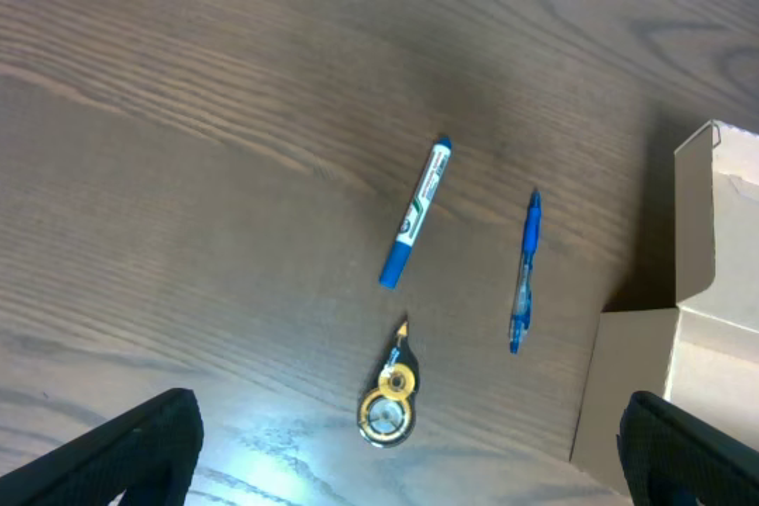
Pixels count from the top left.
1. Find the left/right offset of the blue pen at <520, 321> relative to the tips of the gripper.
right by 0.098 m
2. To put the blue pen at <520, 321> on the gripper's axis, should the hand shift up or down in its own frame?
down
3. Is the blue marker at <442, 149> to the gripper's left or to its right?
right
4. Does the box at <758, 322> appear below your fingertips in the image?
no
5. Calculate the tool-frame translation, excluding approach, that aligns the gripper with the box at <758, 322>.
right by 0.245 m, down by 0.110 m
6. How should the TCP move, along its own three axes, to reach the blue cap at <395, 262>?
left by 0.009 m, down by 0.102 m, forward by 0.268 m
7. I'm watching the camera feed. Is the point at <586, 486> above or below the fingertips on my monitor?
below
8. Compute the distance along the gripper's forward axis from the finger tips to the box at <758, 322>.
approx. 0.192 m
